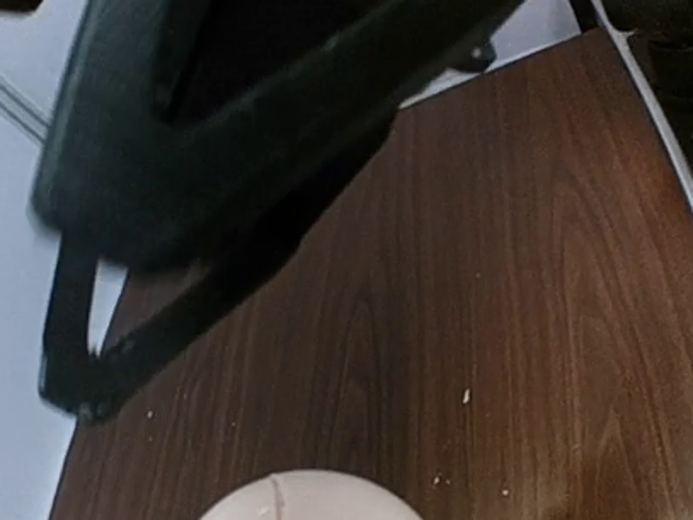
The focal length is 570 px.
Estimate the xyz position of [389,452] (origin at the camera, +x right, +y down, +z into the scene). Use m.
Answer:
(0.031, 0.136, 0.391)

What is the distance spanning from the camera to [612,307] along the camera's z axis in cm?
35.7

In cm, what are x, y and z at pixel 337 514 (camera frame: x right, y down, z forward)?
(-0.1, 4.1, 8.7)

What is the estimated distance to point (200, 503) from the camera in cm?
46.0

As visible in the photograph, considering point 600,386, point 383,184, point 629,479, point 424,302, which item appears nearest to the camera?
point 629,479

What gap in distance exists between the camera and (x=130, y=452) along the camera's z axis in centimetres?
55.9

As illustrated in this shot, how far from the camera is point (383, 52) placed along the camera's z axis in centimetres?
6.5

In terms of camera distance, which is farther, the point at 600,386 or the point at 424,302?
the point at 424,302

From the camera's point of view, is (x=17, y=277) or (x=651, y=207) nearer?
(x=651, y=207)

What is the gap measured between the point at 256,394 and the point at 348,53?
47.0cm

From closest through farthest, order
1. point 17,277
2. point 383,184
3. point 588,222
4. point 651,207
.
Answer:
1. point 651,207
2. point 588,222
3. point 383,184
4. point 17,277

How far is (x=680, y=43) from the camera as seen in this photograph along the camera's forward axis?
0.351 meters

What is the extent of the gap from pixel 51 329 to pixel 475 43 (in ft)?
0.323

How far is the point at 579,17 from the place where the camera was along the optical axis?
0.585m

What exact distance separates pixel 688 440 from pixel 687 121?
246mm

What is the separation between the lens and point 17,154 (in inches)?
28.72

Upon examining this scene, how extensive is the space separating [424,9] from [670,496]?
0.306m

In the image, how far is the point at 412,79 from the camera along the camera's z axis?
0.066m

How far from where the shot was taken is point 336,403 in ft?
1.464

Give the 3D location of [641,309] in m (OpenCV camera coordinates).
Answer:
(0.194, 0.031, 0.343)

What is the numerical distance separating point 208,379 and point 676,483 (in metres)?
0.434

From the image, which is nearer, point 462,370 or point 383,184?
point 462,370

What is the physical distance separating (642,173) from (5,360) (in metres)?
0.721
